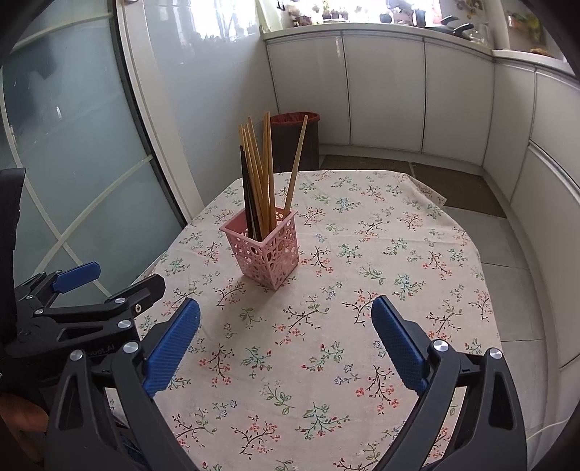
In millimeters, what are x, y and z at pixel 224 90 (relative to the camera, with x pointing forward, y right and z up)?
(691, -232, 571)

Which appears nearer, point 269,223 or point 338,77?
point 269,223

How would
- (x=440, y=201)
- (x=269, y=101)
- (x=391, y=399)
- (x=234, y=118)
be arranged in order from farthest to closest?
(x=269, y=101) → (x=234, y=118) → (x=440, y=201) → (x=391, y=399)

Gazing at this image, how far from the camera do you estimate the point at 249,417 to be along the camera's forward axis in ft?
0.646

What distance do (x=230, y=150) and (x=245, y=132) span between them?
22.56 inches

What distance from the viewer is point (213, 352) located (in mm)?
266

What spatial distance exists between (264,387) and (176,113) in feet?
2.294

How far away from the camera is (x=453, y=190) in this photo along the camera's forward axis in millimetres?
844

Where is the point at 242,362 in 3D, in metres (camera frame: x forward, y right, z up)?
(0.251, -0.055, -0.157)

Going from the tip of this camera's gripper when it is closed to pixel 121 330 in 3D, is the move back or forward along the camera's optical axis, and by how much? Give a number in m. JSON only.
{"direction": "back", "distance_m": 0.053}

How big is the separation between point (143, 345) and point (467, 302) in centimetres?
37.4

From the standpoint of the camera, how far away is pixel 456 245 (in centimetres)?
32.2

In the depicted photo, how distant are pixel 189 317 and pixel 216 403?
0.204 meters

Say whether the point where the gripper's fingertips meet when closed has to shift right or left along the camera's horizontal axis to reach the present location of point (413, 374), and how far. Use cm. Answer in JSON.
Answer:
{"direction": "right", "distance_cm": 4.4}

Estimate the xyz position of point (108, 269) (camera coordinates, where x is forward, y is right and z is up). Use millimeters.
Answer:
(324, -336, -56)

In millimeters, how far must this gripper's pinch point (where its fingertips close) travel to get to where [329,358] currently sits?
163

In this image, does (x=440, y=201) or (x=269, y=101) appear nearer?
(x=440, y=201)

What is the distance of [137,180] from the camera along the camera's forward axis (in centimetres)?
37.2

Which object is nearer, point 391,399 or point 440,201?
point 391,399

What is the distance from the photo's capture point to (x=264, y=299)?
0.319 meters

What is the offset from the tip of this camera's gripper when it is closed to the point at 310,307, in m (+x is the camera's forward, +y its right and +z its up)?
(0.170, 0.033, -0.056)

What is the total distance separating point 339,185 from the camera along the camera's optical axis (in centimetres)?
49.1

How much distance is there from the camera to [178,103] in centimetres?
52.5

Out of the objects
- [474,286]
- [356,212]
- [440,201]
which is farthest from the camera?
[440,201]

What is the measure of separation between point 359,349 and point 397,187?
375 millimetres

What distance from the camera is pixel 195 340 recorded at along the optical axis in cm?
28.1

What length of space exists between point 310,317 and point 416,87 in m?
1.128
